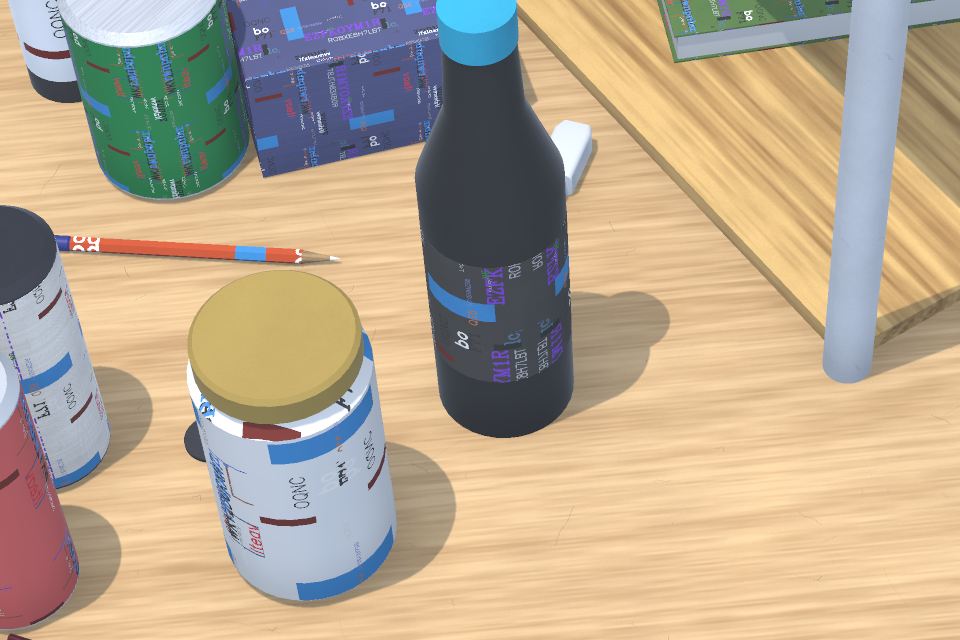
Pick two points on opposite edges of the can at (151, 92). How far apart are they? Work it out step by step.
Actual span ≈ 7.2 cm
Opposite edges: (84, 105), (238, 77)
Span in the image = sqrt((238 - 84)^2 + (105 - 77)^2) = 157 px
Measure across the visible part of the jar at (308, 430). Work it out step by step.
Actual span ≈ 7.1 cm
Opposite edges: (205, 456), (381, 413)
Span in the image = sqrt((381 - 205)^2 + (456 - 413)^2) = 181 px
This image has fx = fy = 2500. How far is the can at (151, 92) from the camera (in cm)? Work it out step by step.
Distance from the camera = focal length * actual span / span in the image = 2500 * 7.2 / 157 = 114.6 cm
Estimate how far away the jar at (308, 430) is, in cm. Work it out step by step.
Distance from the camera = focal length * actual span / span in the image = 2500 * 7.1 / 181 = 98.1 cm
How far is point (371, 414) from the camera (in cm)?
97.2
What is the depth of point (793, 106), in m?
1.186
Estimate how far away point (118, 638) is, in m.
1.032
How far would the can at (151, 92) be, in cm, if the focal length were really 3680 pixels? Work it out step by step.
Distance from the camera = focal length * actual span / span in the image = 3680 * 7.2 / 157 = 168.8 cm
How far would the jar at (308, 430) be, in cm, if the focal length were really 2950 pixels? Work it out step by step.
Distance from the camera = focal length * actual span / span in the image = 2950 * 7.1 / 181 = 115.7 cm
